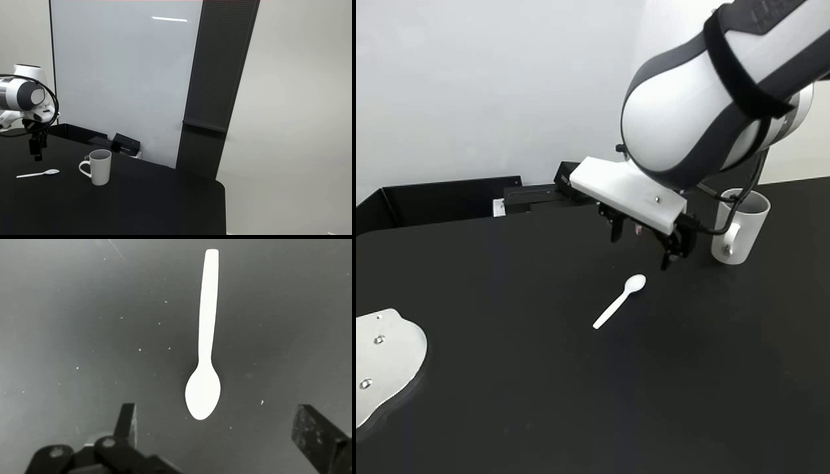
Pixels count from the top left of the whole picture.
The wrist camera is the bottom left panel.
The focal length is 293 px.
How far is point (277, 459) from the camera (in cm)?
30.4
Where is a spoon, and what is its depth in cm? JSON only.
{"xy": [208, 311], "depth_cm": 24.8}
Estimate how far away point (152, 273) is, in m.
0.23
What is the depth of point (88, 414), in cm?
27.1
